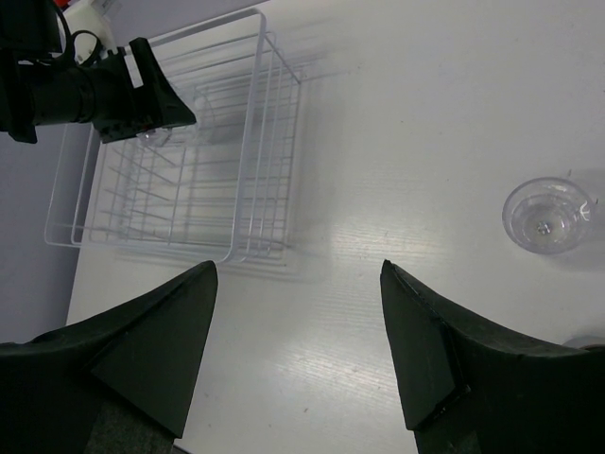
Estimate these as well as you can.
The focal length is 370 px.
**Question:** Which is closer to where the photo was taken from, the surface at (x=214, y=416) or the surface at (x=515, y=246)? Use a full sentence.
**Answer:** Looking at the surface at (x=214, y=416) and the surface at (x=515, y=246), the camera sits closer to the surface at (x=515, y=246).

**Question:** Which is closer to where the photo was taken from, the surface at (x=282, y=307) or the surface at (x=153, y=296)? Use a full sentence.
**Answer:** Looking at the surface at (x=282, y=307) and the surface at (x=153, y=296), the camera sits closer to the surface at (x=153, y=296).

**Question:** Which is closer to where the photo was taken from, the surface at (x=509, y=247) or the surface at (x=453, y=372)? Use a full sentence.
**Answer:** Looking at the surface at (x=509, y=247) and the surface at (x=453, y=372), the camera sits closer to the surface at (x=453, y=372).

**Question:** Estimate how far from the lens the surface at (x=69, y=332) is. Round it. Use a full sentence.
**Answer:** In camera coordinates, the surface at (x=69, y=332) has a depth of 8 cm.

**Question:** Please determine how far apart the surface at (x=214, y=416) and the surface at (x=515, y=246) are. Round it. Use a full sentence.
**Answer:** The direct distance between the surface at (x=214, y=416) and the surface at (x=515, y=246) works out to 44 cm.

